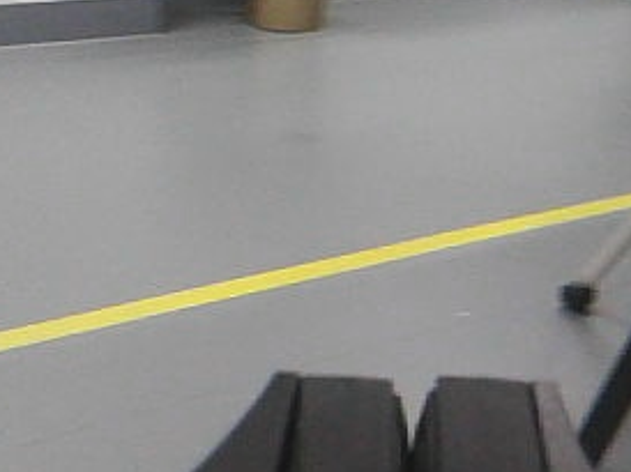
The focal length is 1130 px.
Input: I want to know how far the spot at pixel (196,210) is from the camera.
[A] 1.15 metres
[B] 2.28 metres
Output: [B] 2.28 metres
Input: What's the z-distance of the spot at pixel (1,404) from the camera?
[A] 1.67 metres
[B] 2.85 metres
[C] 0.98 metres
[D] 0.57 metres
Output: [A] 1.67 metres
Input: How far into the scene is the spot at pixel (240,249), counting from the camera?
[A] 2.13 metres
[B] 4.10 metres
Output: [A] 2.13 metres
